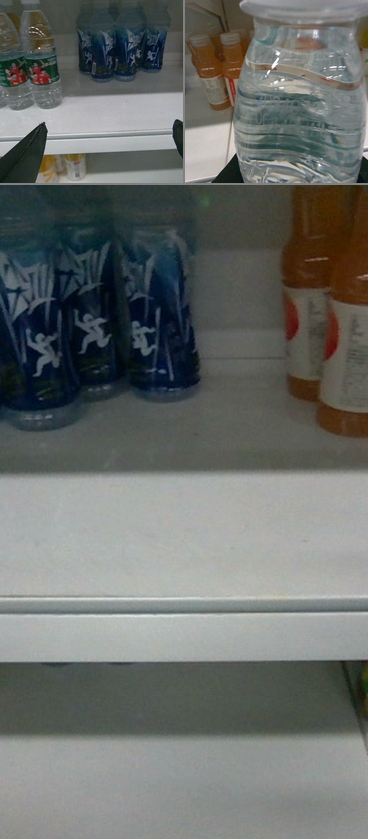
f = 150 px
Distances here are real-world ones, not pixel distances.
Measure the spot at pixel (x=220, y=8) to the spot at pixel (x=214, y=43), straight line. Roughly is fine. -> About 11 cm, straight-line.
How far off is the spot at pixel (x=233, y=42) from whoever took this picture? Roughly is fine. -> Roughly 32 cm.
From this vantage point, how far off is the spot at pixel (x=219, y=64)? Roughly is fine. -> I'd say 37 cm.
